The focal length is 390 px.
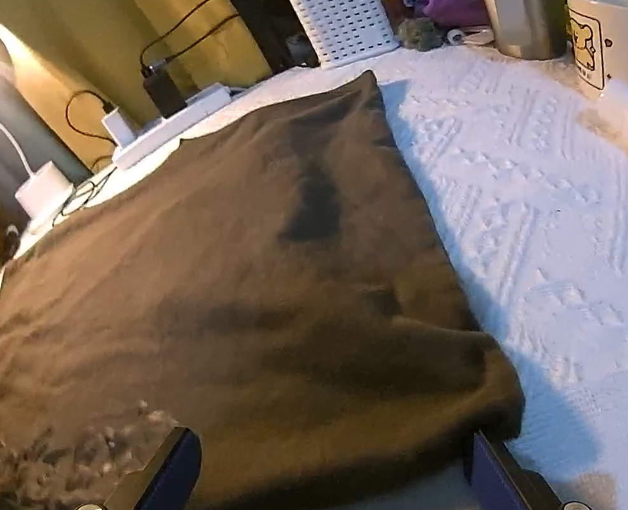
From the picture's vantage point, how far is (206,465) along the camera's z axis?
133 millimetres

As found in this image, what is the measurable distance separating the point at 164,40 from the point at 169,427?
1.787ft

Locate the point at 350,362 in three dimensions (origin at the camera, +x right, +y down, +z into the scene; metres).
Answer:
(0.013, 0.038, 0.134)

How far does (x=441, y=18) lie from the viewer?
1.213 feet

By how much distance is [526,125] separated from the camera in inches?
8.55

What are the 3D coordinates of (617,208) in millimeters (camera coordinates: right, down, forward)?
(143, -30, 145)

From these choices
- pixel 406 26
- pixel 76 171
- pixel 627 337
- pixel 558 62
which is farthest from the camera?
pixel 76 171

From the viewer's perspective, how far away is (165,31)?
47.5 centimetres

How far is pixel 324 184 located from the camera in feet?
0.762

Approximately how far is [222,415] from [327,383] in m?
0.049

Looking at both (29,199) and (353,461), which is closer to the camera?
(353,461)

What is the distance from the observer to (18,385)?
9.67 inches

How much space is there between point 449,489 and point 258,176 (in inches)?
8.60

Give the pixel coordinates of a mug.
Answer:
[627,43]

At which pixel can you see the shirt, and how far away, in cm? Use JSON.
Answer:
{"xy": [241, 289], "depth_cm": 18.5}

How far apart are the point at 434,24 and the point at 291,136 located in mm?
242

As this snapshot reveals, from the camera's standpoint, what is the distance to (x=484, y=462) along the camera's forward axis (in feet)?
0.282

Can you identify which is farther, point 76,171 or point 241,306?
point 76,171

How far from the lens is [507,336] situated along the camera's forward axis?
0.424 ft
